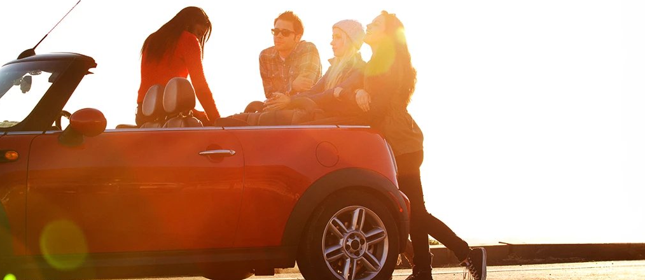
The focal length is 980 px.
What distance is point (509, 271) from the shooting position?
10491 mm

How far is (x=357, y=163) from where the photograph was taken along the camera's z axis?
22.8ft

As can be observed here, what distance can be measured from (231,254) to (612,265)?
22.6ft

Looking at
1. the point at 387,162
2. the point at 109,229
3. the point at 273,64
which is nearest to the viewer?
the point at 109,229

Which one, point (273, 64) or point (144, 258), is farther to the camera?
point (273, 64)

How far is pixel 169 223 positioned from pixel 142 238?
0.19 meters

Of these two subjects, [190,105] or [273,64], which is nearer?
[190,105]

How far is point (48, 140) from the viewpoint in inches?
238

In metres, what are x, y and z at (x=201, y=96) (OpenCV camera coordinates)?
(-0.89, -0.32, 7.22)

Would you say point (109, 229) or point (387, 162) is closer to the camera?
point (109, 229)

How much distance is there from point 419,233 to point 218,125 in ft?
6.96

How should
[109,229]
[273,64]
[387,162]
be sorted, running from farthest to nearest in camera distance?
[273,64] > [387,162] > [109,229]

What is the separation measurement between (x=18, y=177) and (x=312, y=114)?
7.65ft

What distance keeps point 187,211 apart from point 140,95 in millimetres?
1456

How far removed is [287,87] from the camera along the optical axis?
354 inches

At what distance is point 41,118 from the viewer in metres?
6.19

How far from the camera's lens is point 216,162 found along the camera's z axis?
20.8 ft

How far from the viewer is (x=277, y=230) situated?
6546mm

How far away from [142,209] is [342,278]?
1.54 meters

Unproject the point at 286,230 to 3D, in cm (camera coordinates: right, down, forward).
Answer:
(-24, 60, 657)

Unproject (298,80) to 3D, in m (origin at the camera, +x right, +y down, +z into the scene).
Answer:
(-0.21, -0.51, 8.44)

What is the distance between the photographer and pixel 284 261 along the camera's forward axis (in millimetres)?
6603

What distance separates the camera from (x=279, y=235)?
258 inches
